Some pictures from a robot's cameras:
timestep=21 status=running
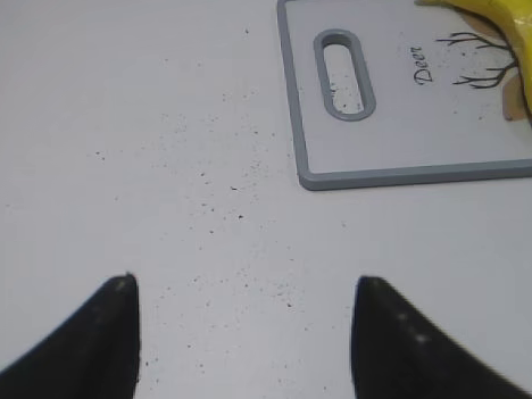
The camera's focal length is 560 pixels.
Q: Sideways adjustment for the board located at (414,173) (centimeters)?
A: right: 12
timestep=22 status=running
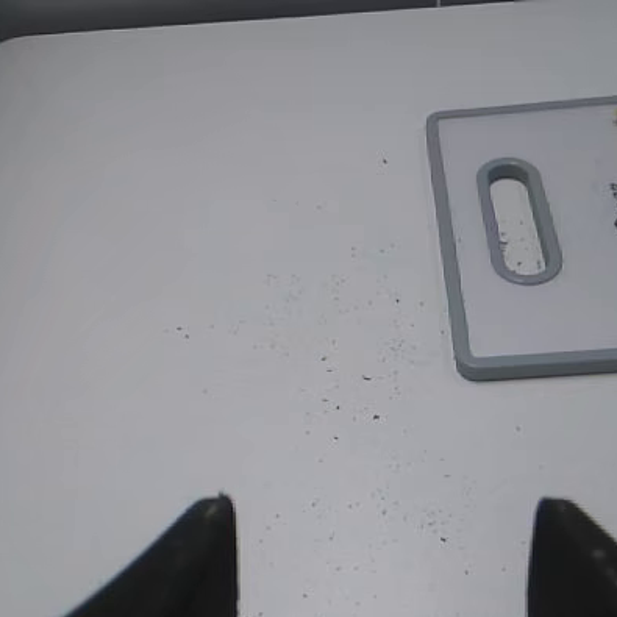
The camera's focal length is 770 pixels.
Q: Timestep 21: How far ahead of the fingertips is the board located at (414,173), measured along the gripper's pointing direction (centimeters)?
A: 26
